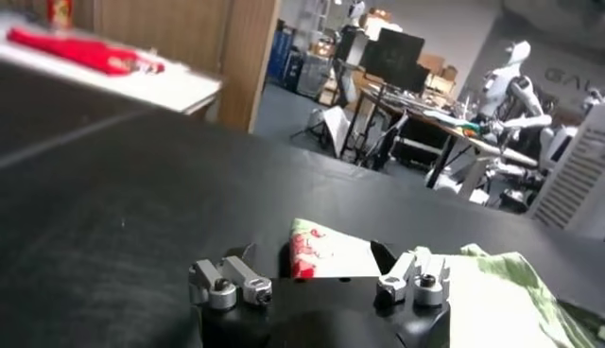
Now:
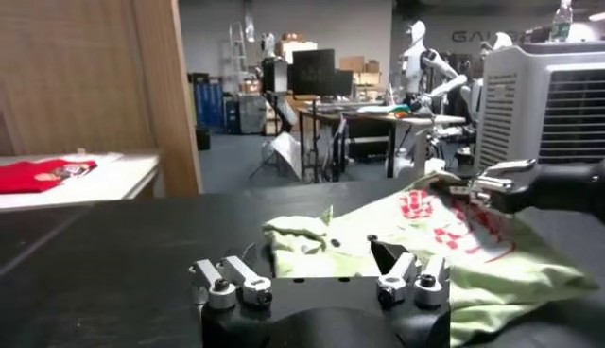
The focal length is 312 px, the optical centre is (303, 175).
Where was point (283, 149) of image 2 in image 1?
[331, 123]
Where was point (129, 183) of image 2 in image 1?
[190, 100]
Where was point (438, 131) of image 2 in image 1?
[498, 165]
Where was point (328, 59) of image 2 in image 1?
[415, 48]
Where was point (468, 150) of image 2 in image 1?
[517, 195]
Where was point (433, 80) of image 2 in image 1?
[512, 110]
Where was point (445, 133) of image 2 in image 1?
[505, 170]
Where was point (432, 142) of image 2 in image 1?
[487, 173]
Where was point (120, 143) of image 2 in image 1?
[189, 57]
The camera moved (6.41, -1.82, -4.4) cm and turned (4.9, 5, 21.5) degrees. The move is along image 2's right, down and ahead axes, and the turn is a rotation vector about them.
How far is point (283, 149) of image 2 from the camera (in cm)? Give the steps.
Same point in image 1: (331, 123)
Lens distortion: small
Without the rotation = (331, 123) rotated by (-4.9, -5, -21.5) degrees = (288, 148)
Disparity in x = 288 - 283 = 5 px, too small to triangulate
Estimated depth ≈ 331.5 cm
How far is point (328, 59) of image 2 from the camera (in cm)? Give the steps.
Same point in image 1: (415, 48)
Lens distortion: small
Without the rotation = (415, 48) rotated by (-4.9, -5, -21.5) degrees = (336, 55)
Disparity in x = 336 - 328 = 8 px, too small to triangulate
Estimated depth ≈ 219.7 cm
